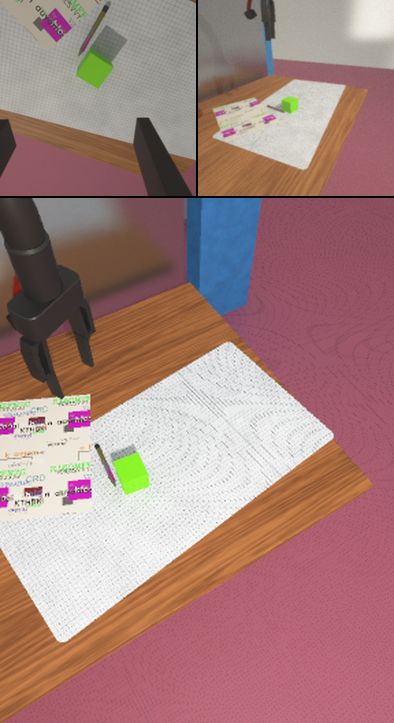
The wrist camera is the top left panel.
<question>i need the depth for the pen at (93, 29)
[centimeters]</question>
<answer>approximately 34.6 centimeters</answer>
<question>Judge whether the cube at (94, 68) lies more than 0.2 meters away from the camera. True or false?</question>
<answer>true</answer>
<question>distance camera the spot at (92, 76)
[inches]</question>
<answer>approximately 13.6 inches</answer>
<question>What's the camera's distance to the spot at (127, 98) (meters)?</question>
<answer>approximately 0.437 meters</answer>
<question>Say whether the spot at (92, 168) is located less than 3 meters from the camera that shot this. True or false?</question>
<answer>true</answer>
